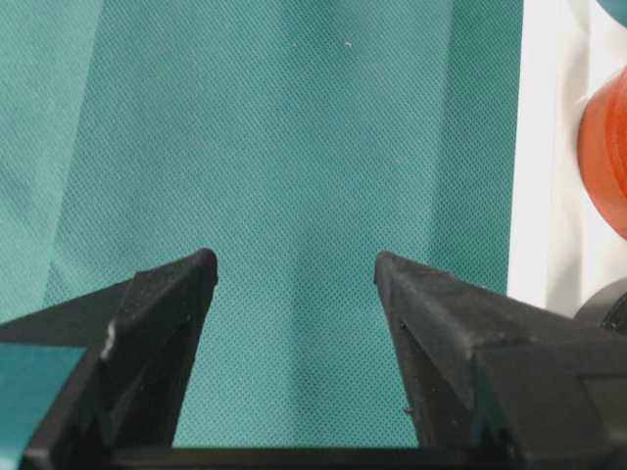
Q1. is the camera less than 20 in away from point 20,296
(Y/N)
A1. Y

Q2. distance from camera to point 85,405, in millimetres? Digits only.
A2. 79

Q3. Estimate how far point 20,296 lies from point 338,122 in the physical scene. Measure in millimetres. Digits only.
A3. 120

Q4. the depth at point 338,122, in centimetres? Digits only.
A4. 22.2

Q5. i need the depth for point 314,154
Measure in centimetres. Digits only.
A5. 21.9

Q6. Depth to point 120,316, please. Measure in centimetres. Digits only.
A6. 10.0

